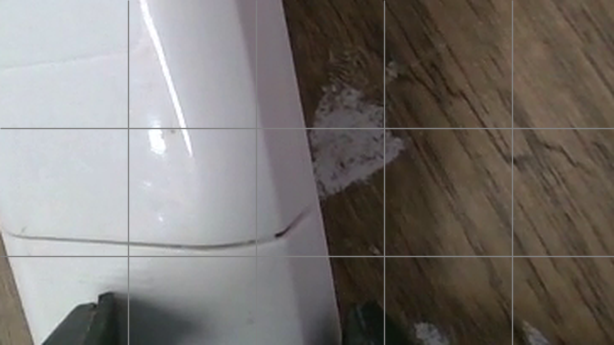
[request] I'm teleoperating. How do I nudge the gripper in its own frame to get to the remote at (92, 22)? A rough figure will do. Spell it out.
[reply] left: two centimetres, then up: four centimetres, then forward: one centimetre
